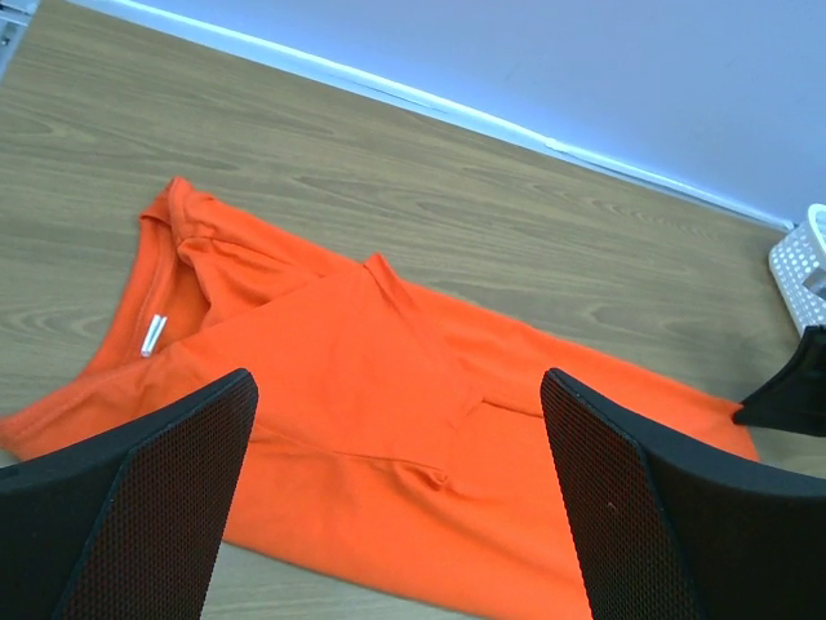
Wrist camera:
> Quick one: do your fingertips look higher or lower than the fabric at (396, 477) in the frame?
higher
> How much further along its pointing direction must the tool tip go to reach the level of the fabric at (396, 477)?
~56 mm
